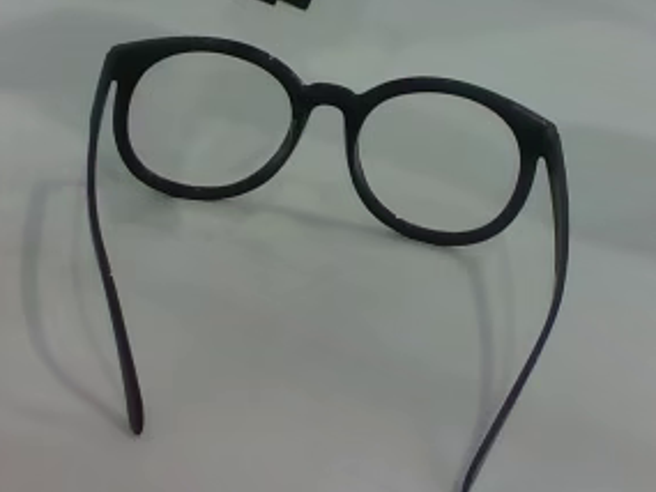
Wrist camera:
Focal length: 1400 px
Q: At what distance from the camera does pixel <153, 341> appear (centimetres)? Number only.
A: 37.8
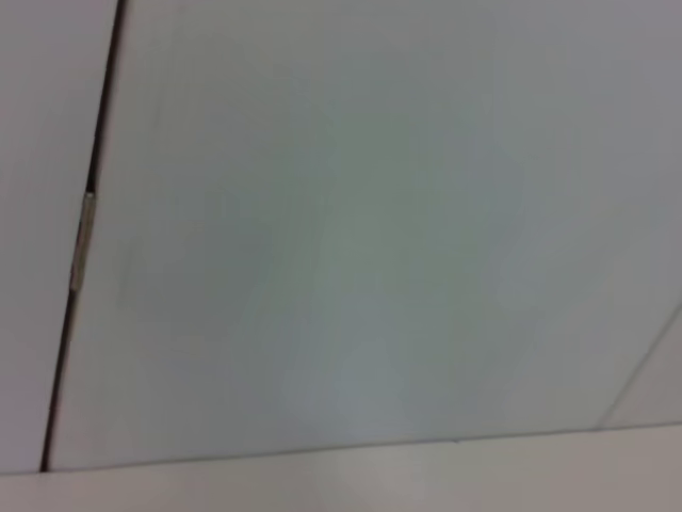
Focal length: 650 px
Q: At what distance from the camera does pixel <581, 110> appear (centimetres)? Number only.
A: 30.3
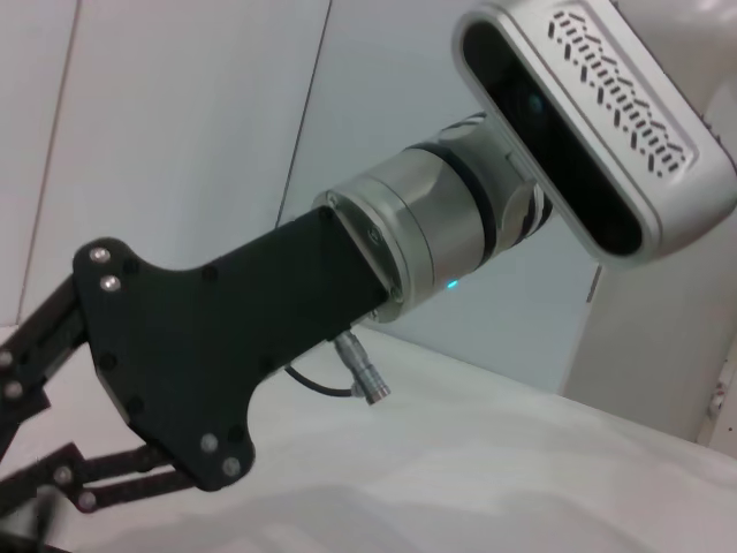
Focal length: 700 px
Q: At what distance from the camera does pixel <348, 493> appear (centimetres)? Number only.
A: 42.5
